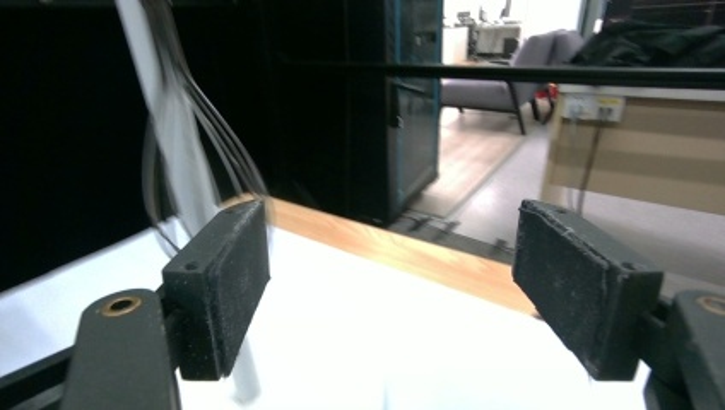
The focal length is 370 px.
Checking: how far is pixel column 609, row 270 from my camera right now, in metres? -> From the viewpoint of this photo, pixel column 609, row 270 is 0.07m away.
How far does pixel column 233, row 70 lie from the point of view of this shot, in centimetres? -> Along the camera's viewing axis, pixel column 233, row 70 is 139cm out.
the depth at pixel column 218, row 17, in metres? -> The camera sees pixel column 218, row 17 at a depth of 1.28m.
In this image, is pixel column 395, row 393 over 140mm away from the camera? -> Yes.
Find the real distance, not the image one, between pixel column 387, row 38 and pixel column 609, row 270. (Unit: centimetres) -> The vector from pixel column 387, row 38 to pixel column 609, row 270 has a length of 149cm.
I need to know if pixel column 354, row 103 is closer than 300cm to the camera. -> Yes.
